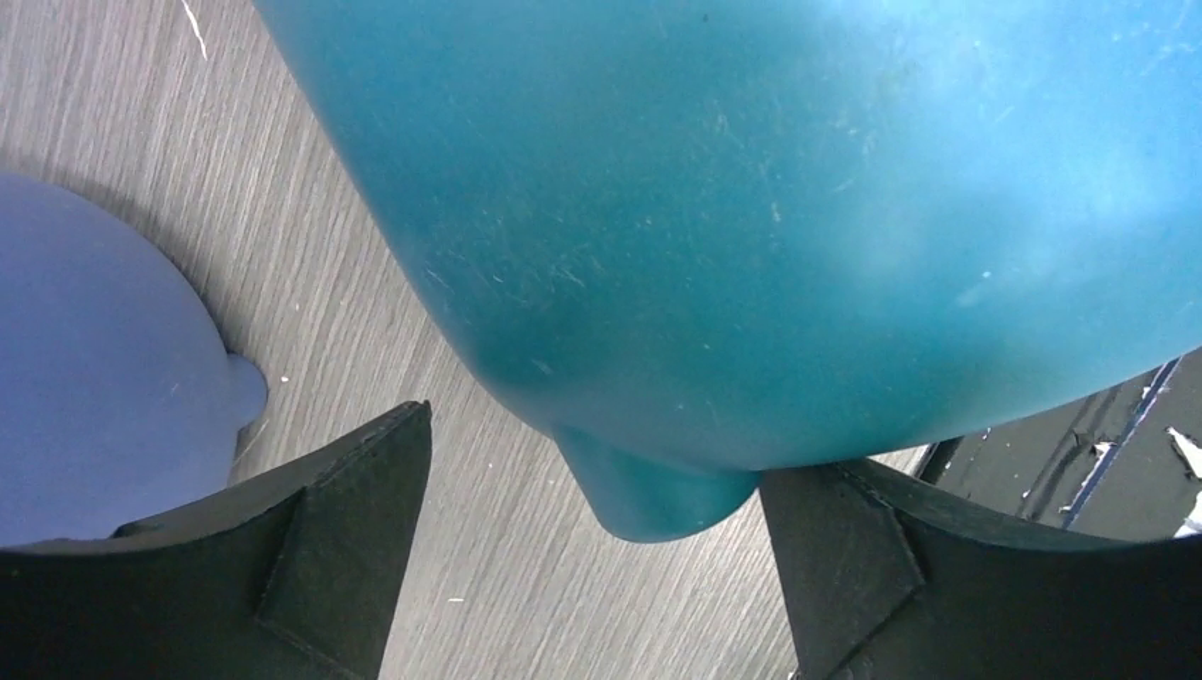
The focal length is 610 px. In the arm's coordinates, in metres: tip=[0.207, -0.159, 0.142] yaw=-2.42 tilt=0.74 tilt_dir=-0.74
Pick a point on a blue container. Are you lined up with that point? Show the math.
Blue container: pixel (794, 233)
Spot straight below the gripper: (590, 416)
Error right in the image ≈ 0.034 m
Error up in the image ≈ 0.042 m
Image right, in the arm's axes = (cos(yaw), sin(yaw)) = (cos(-2.42), sin(-2.42)) = (-0.751, -0.661)
Image up, in the arm's axes = (-sin(yaw), cos(yaw)) = (0.661, -0.751)
Move = error right × image right + error up × image up = 0.034 × (-0.751, -0.661) + 0.042 × (0.661, -0.751) = (0.002, -0.054) m
New position = tip + move = (0.207, -0.159) + (0.002, -0.054) = (0.209, -0.213) m
Distance to move = √(0.002² + (-0.054)²) = 0.054 m
Lined up (within 0.02 m)? 0.054 ≥ 0.02, so no
